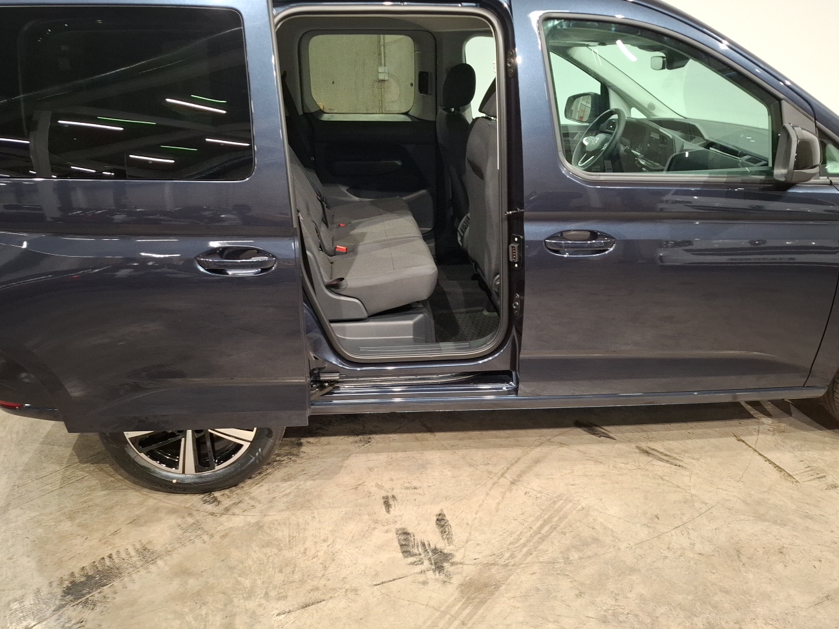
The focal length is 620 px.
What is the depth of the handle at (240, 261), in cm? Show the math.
Opposite edges: (196, 260), (276, 260)
True size ~ 24.5 cm
Size in pixels = 276 - 196 = 80 px
Distance = focal length * true size / size in pixels = 620 * 24.5 / 80 = 189.9 cm
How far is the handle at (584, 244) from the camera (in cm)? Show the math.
Opposite edges: (544, 242), (615, 242)
True size ~ 23.6 cm
Size in pixels = 615 - 544 = 71 px
Distance = focal length * true size / size in pixels = 620 * 23.6 / 71 = 206.1 cm
